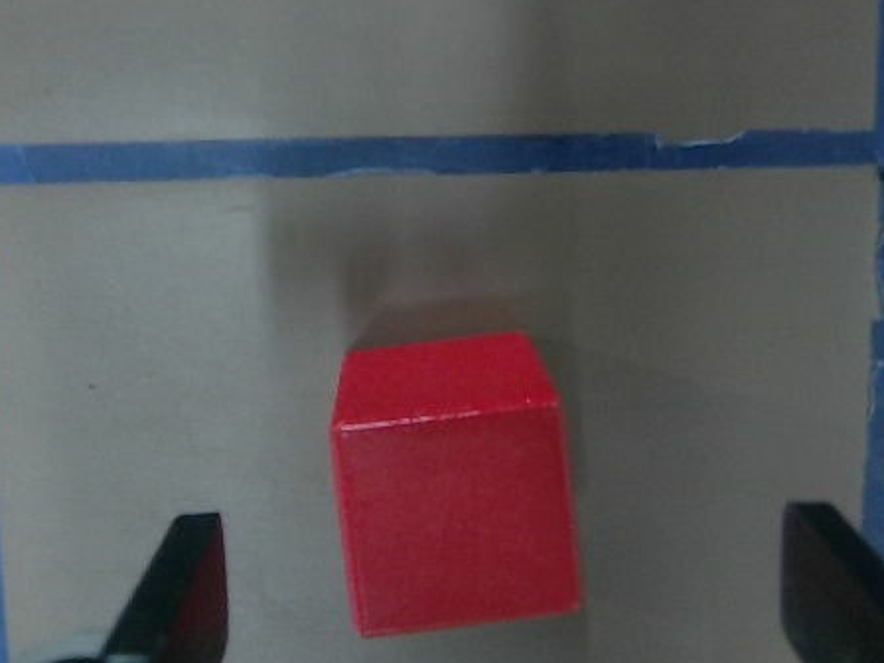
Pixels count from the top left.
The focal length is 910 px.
**What's the approach-axis offset to the red block located at 448,435 from the fingertips? Answer in a sentence.**
Along the tool axis, the red block located at 448,435 sits beyond the tool tip by 2.9 centimeters.

**If the end effector should aim straight at the red block located at 448,435, what in-plane move is needed? Answer in a sentence.**
The gripper is lined up with the red block located at 448,435 once it moves 0.8 centimeters to the left and 0.6 centimeters up.

